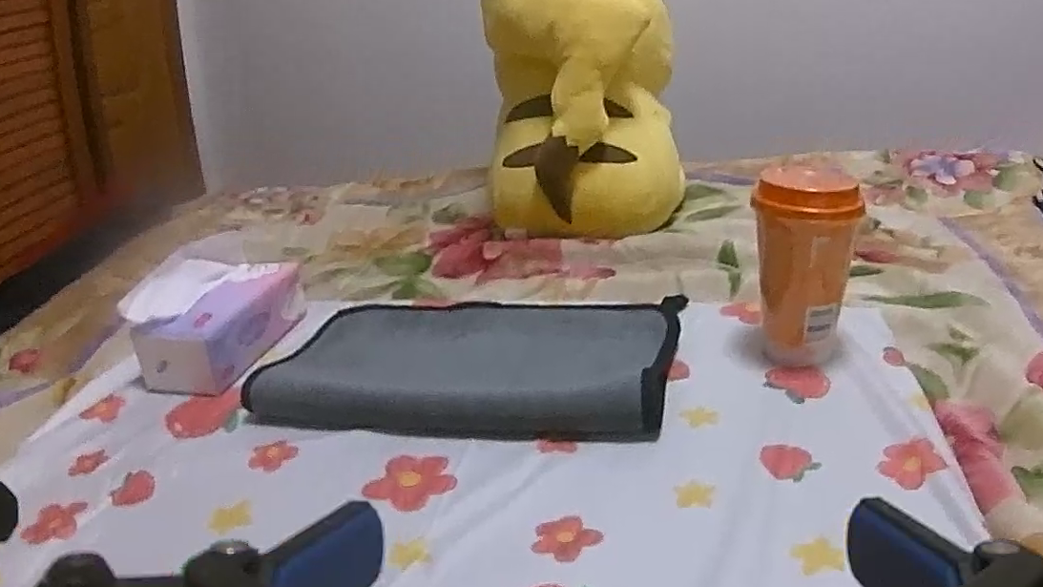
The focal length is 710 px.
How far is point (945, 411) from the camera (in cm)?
47.4
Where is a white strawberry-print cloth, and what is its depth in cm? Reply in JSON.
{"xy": [681, 564], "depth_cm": 34.1}
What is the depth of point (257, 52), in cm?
173.6
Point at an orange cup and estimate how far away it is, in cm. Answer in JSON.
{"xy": [808, 211], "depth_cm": 45.6}
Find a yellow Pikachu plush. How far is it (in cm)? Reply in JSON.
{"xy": [575, 26], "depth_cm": 71.8}
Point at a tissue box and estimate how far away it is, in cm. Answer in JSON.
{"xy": [198, 348], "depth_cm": 48.5}
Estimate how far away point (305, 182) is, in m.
1.908
